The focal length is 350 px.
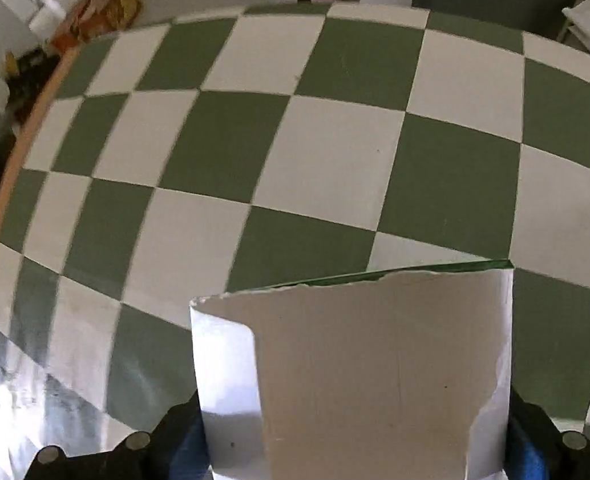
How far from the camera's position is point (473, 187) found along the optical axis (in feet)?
0.734

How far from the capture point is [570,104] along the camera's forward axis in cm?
22.5

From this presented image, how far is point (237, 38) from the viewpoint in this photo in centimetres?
30.9

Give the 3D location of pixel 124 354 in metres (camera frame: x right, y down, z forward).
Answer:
(-0.140, 0.086, 0.246)

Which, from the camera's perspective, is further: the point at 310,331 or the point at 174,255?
the point at 174,255

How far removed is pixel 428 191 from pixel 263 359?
7.32 inches

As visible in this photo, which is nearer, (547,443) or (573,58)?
(547,443)

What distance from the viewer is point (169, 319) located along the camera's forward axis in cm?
24.4

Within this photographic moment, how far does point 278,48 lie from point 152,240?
0.203 m

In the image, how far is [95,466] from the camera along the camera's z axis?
0.218ft

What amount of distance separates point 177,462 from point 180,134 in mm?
270

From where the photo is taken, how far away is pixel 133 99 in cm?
31.7

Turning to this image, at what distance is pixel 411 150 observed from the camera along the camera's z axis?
24.1 cm

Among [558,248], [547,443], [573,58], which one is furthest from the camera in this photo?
[573,58]

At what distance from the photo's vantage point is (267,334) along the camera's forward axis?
0.088m

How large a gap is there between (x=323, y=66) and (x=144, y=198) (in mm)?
187

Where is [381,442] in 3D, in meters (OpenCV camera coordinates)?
(0.021, 0.053, 0.078)
